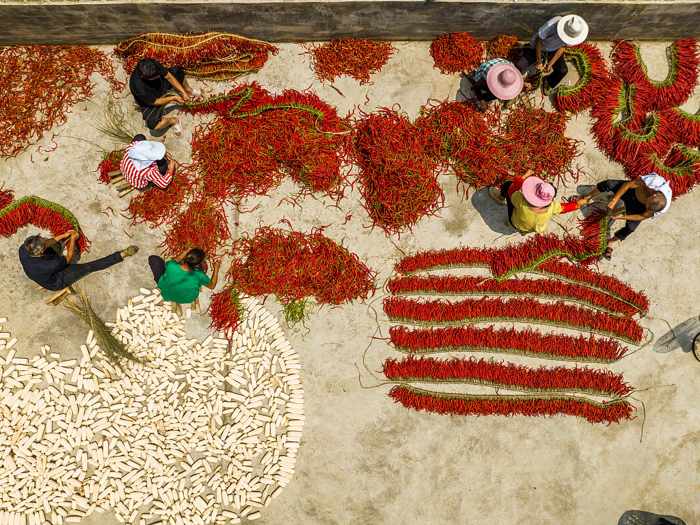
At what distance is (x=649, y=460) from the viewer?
5402mm

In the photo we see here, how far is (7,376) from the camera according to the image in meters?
5.45

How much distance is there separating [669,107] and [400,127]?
4.09m

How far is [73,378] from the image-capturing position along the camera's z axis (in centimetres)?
544

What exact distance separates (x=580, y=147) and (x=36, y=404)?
885 centimetres

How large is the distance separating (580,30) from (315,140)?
3.79m

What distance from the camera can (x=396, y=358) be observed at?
18.0 ft

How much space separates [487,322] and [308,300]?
2655 millimetres

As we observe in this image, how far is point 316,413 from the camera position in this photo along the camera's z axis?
5449 millimetres

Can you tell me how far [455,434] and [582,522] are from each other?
2177mm

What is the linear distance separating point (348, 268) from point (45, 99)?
17.6 feet

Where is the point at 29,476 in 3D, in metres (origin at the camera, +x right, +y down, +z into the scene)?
(-4.49, 2.99, 5.28)

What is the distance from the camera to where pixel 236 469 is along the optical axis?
5328mm

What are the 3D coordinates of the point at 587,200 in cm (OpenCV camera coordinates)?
(348, -90, 551)

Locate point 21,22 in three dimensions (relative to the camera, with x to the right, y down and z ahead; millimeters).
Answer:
(-4728, -3444, 5418)

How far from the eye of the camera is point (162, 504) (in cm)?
527

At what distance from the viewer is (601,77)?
5.62 meters

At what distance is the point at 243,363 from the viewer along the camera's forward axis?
17.9 ft
